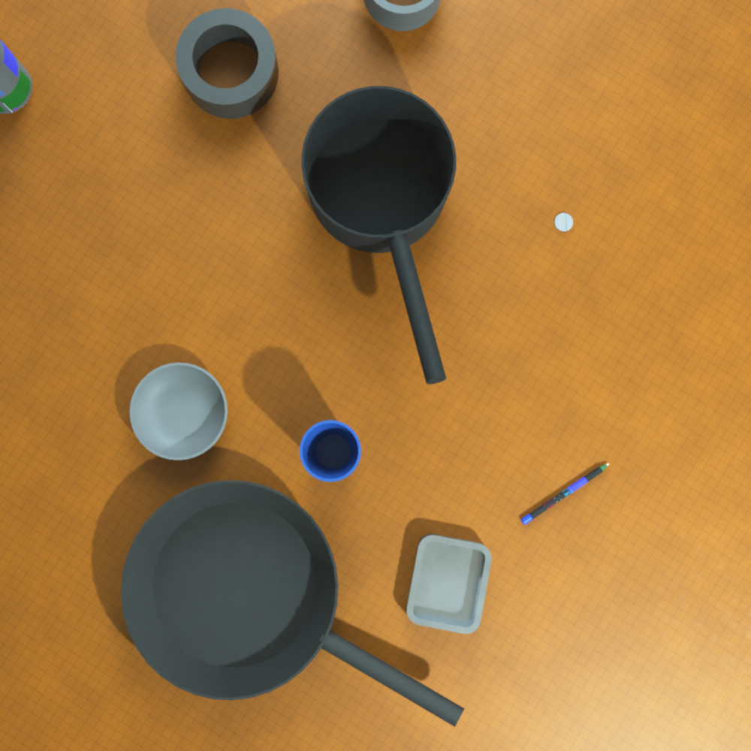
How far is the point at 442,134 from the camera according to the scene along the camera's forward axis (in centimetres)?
112.3

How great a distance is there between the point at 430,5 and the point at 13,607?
84.6 cm

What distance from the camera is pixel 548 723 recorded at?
3.748ft

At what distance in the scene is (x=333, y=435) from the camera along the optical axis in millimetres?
1162

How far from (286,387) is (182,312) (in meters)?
0.152

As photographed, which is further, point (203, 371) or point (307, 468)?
point (203, 371)

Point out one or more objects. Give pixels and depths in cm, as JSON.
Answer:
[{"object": "pen", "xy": [563, 494], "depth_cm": 115.6}, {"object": "tray", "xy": [448, 583], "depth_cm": 115.1}]

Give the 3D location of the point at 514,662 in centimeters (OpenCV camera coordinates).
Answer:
(15.9, 32.8, 114.8)

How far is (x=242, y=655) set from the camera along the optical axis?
1141 mm

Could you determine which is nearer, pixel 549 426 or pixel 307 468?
pixel 307 468

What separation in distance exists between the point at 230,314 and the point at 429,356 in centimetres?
26.4

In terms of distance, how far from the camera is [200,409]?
3.816 feet

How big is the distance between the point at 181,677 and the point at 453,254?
0.573m

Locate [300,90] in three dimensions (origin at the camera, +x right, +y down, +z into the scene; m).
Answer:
(-0.090, -0.341, 1.200)

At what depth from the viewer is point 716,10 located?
1214 mm

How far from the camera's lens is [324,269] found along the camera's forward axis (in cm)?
118.2

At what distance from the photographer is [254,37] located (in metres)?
1.155

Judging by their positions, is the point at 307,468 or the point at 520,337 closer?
the point at 307,468
